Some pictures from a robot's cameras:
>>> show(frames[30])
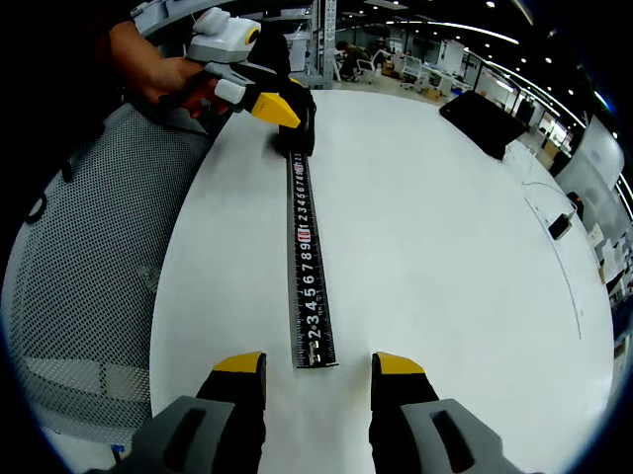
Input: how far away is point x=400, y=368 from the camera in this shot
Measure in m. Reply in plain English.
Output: Looking through the camera, point x=400, y=368 is about 0.084 m away.
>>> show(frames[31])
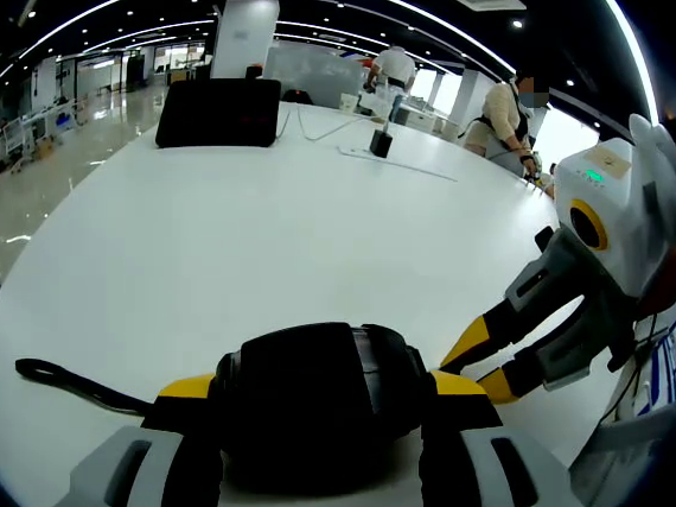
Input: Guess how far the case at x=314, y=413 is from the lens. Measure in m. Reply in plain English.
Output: The scene depth at the case at x=314, y=413 is 0.067 m.
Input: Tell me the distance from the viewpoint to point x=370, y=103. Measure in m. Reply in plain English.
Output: From the lens, point x=370, y=103 is about 0.862 m away.
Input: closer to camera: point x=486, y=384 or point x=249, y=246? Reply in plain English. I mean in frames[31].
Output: Looking at point x=486, y=384 and point x=249, y=246, the camera sits closer to point x=486, y=384.
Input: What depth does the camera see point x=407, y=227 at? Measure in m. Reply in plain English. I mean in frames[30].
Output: From the look of it, point x=407, y=227 is 0.193 m from the camera.
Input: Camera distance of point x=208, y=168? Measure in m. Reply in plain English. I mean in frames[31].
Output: The scene depth at point x=208, y=168 is 0.324 m.
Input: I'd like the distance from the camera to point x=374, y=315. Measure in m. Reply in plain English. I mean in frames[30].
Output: Measured from the camera, point x=374, y=315 is 0.149 m away.
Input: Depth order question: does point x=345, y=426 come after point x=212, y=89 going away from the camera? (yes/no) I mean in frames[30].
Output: no
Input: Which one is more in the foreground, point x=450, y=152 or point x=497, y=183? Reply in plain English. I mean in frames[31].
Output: Checking point x=450, y=152 against point x=497, y=183, the one with less depth is point x=497, y=183.
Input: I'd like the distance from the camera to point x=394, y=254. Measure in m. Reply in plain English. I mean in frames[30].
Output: Point x=394, y=254 lies at roughly 0.177 m from the camera.
